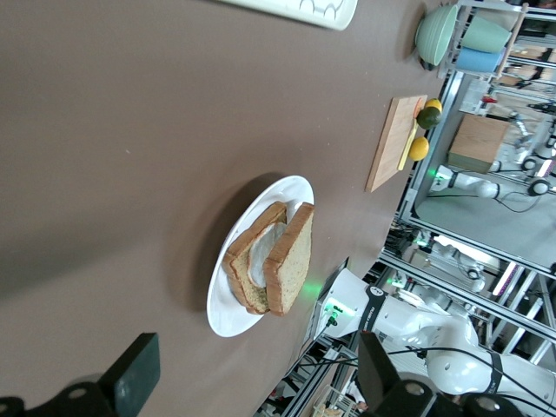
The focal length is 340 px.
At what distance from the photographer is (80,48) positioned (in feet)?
0.613

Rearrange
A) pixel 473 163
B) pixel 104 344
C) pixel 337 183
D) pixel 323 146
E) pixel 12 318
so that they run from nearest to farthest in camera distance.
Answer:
pixel 12 318 → pixel 104 344 → pixel 323 146 → pixel 337 183 → pixel 473 163

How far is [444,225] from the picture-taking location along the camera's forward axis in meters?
2.073

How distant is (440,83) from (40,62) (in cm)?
129.5

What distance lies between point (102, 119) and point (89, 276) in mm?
116

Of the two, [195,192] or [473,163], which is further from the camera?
[473,163]

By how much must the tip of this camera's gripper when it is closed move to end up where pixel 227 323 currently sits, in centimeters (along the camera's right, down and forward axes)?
(-5.6, 7.6, 25.2)

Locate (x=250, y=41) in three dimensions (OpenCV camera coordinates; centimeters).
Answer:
(-2.7, -15.3, 29.9)

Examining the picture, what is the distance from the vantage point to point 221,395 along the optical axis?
554 mm

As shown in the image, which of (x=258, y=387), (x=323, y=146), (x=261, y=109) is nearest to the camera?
(x=261, y=109)

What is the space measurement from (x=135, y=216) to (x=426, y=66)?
89.1cm

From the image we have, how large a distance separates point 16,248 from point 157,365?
12.1 cm

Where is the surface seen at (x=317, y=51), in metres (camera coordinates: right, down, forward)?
(0.044, -0.194, 0.404)

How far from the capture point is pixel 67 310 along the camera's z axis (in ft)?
0.794

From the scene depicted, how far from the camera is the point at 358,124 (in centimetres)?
62.6

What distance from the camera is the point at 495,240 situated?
6.638 ft

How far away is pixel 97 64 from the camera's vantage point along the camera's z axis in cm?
19.8

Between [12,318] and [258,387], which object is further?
[258,387]

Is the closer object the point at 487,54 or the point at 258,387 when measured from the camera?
the point at 258,387

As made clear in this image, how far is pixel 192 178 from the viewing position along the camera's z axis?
30.3 cm

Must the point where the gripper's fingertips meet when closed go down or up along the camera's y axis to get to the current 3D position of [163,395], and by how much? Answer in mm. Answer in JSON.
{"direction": "down", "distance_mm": 156}

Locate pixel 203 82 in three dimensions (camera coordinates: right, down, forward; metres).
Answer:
(-0.063, -0.106, 0.272)

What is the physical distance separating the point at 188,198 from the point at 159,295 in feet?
0.327

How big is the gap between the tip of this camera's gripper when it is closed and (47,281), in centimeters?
15.6

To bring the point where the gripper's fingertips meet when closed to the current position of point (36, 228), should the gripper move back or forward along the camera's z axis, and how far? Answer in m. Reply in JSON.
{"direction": "forward", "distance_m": 0.039}

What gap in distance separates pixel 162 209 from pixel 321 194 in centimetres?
36.2

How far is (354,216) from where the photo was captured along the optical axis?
0.871 meters
